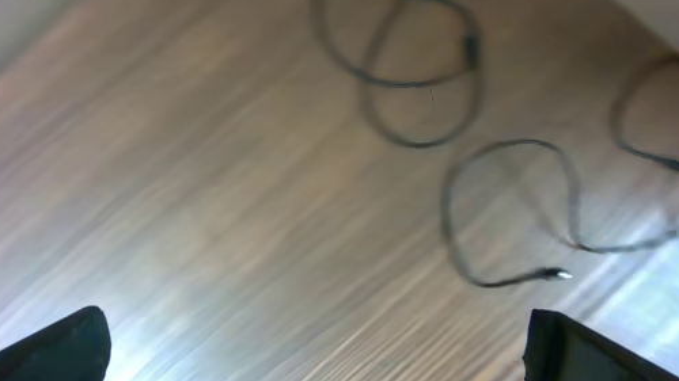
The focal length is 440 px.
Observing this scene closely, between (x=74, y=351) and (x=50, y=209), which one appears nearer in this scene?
(x=74, y=351)

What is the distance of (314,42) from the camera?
1.599 ft

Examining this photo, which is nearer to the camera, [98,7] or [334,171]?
[334,171]

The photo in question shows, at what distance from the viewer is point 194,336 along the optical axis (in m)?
0.464

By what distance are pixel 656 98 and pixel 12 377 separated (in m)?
0.557

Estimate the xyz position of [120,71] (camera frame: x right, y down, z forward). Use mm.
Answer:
(-258, -140, 500)

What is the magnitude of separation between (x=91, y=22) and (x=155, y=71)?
0.353 ft

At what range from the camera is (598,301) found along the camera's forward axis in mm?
442

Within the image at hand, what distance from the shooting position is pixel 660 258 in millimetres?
442

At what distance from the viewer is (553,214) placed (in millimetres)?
452

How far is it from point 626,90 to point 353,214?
12.30 inches

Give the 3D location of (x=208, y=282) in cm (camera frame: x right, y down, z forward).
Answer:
(-14.0, 9.8, 46.9)

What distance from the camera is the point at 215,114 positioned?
1.597ft

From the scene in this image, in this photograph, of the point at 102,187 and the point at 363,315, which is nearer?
the point at 363,315

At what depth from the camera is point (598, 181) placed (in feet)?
1.486

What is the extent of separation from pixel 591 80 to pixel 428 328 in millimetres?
309

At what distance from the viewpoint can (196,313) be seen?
1.530 ft
